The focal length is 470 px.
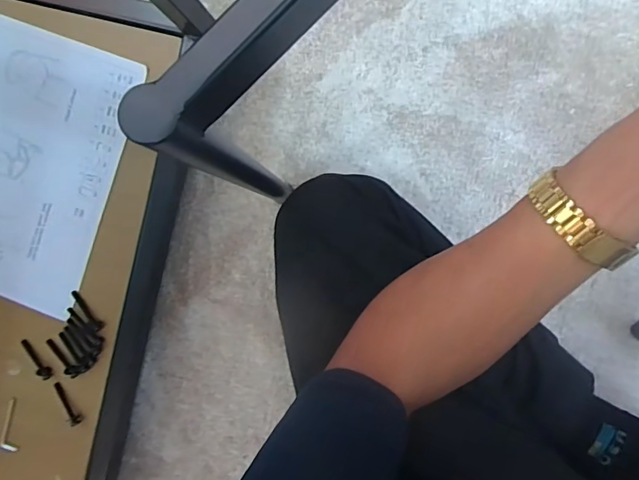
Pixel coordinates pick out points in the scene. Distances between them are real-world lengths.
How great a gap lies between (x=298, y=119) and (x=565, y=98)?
298mm

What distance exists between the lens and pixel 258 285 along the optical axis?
57.1 cm

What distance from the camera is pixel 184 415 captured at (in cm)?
58.3

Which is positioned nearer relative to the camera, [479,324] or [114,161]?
[479,324]

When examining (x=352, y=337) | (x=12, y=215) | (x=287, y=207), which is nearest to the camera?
(x=352, y=337)

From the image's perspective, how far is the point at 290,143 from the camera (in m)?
0.558

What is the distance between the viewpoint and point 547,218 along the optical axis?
0.278 meters

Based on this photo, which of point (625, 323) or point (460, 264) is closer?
point (460, 264)

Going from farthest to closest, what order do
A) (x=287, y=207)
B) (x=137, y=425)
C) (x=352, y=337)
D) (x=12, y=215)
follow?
(x=137, y=425), (x=12, y=215), (x=287, y=207), (x=352, y=337)

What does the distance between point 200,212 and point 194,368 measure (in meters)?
0.192

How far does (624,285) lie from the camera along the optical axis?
1.713 feet

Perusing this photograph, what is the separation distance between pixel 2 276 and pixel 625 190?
1.921 ft

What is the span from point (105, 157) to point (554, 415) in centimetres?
54.4

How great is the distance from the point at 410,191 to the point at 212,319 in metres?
0.282

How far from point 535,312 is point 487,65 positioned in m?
0.329

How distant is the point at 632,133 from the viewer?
249mm

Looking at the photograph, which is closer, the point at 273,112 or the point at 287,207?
the point at 287,207

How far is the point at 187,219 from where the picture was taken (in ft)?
1.872

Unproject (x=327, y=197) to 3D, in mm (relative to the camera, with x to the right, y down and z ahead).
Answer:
(7, -39, 431)

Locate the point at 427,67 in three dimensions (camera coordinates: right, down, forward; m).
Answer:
(0.122, -0.195, 0.533)

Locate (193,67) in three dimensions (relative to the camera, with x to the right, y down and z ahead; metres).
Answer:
(-0.043, -0.059, 0.161)

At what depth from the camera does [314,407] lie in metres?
0.340

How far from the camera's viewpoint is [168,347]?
0.580 metres
